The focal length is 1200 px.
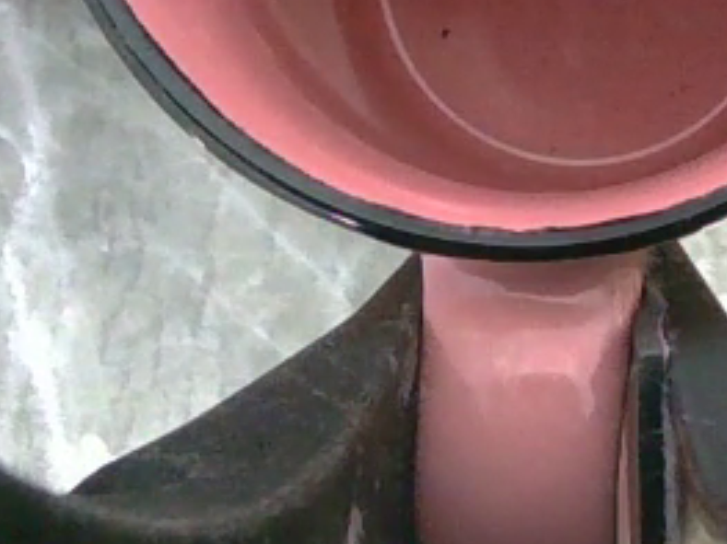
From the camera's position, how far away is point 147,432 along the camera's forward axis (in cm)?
26.0

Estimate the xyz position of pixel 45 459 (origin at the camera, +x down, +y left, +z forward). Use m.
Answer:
(0.037, 0.062, 0.266)

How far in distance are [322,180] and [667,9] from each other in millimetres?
78

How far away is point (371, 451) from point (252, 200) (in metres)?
0.172

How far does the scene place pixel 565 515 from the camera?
10.8cm

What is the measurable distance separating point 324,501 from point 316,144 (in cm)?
5.3

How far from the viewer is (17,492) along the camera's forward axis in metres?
0.041

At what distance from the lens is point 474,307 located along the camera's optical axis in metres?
0.114

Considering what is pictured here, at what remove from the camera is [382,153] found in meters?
0.134

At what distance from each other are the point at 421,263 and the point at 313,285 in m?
0.127

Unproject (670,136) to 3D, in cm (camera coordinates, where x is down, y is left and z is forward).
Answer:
(-1.8, -4.2, 15.9)

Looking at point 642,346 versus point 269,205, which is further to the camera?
point 269,205

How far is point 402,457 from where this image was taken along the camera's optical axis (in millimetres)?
86

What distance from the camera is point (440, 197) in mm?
115

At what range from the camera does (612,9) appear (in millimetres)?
162

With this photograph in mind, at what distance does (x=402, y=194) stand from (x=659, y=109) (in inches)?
2.52

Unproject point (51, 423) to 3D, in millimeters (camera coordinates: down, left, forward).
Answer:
(30, 61, 265)

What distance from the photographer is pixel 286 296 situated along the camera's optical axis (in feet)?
0.820

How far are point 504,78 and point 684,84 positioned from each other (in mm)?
25
